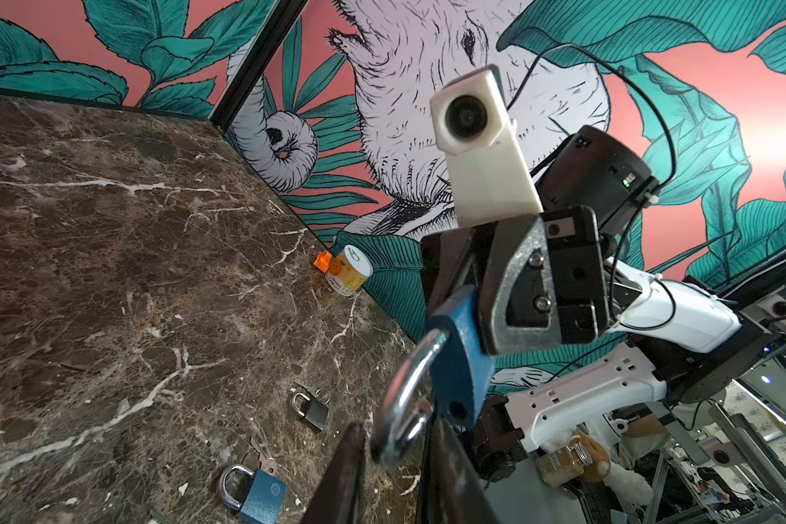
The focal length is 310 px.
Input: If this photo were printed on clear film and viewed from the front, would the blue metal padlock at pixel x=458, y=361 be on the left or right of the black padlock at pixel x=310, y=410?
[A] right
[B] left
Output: A
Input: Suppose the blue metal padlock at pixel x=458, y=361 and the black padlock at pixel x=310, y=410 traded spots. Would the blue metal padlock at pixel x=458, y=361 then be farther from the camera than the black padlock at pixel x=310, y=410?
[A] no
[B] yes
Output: B
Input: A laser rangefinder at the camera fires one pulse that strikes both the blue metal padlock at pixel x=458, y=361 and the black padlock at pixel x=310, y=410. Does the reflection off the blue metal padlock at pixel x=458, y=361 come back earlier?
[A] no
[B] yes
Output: B
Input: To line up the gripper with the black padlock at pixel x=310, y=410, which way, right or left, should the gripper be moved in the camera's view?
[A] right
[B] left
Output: B
